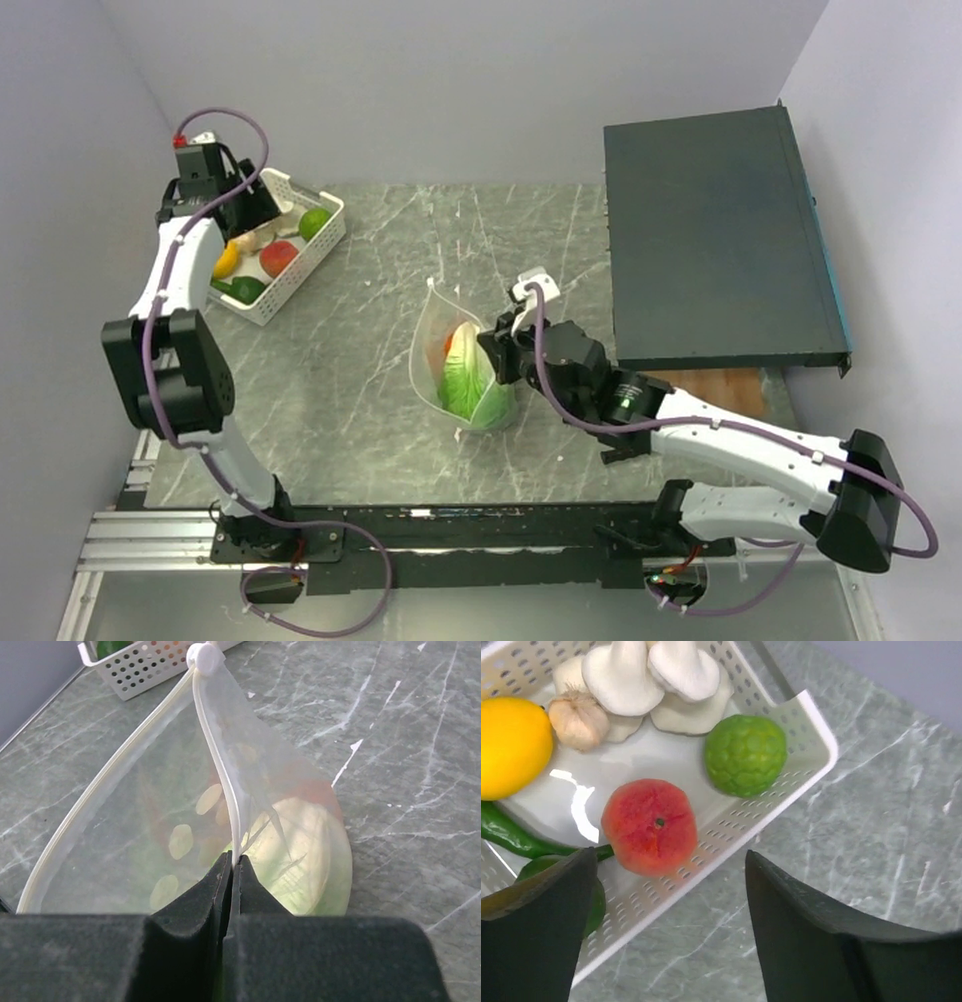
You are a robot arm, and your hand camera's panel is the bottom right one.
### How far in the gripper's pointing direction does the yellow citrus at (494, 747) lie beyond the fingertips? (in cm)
10.0

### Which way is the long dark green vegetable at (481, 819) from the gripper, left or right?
left

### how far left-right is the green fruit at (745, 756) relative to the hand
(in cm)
right: 5.4

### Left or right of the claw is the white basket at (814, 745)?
right

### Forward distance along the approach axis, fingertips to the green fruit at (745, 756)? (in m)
0.128

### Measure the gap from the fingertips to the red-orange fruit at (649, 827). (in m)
0.098

